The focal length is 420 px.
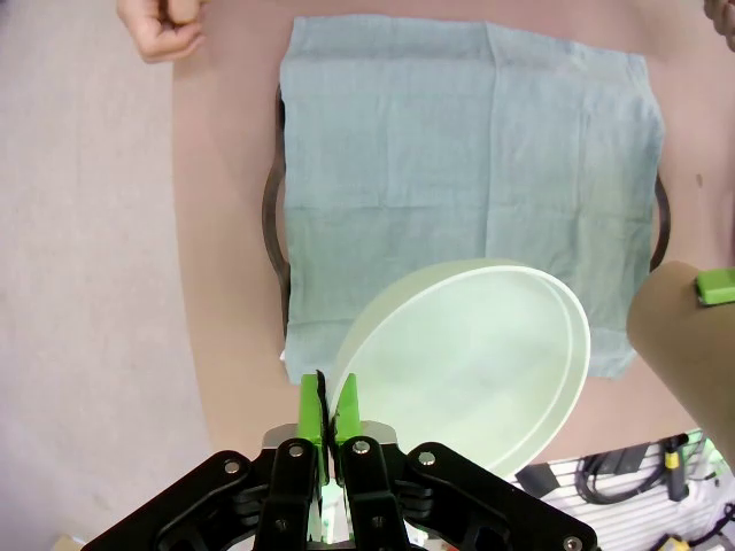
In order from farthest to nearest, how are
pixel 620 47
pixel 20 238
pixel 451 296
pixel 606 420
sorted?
1. pixel 20 238
2. pixel 606 420
3. pixel 620 47
4. pixel 451 296

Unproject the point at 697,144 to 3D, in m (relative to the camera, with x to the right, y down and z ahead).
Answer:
(0.414, -0.171, 0.367)

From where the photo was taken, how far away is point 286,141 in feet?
1.222

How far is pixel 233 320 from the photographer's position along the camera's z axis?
43.0cm

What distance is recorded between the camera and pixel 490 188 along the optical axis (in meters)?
0.389

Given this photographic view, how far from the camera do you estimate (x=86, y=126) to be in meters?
1.157

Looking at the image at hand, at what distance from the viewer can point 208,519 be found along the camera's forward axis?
3.46 inches

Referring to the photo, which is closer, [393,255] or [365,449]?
[365,449]

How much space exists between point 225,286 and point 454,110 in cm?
29.1

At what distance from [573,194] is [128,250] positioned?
1.326m

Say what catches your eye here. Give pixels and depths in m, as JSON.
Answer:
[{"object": "mint bowl", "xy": [472, 361], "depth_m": 0.171}]

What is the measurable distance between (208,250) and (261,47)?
21.6cm

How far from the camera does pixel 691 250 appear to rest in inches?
15.62

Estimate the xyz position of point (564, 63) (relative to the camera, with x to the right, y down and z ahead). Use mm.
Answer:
(216, -231, 358)

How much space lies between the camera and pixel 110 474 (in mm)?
1503

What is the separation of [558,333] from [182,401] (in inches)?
58.70

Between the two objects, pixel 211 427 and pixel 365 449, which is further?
pixel 211 427

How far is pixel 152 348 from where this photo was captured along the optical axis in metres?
1.343
